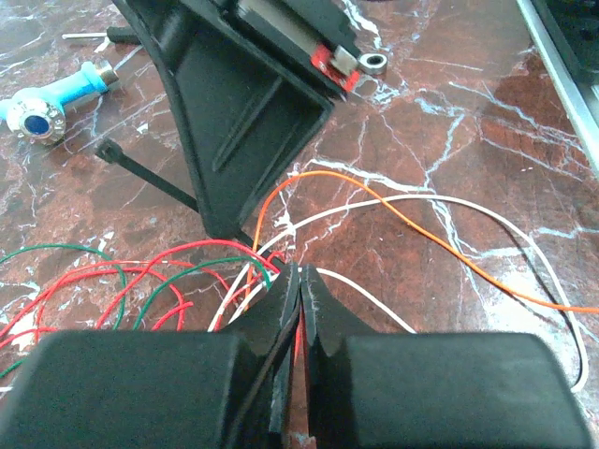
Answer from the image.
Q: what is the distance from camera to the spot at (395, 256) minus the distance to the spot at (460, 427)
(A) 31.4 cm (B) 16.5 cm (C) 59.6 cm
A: (B) 16.5 cm
